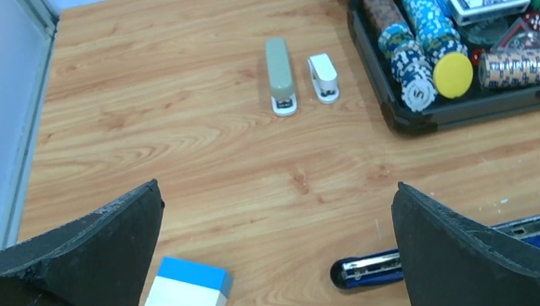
lens-to-pixel 179,165 distance: 0.476 m.
closest to lens, pixel 38,286 or pixel 448,25: Pixel 38,286.
pixel 514,252 depth from viewpoint: 0.085 m.
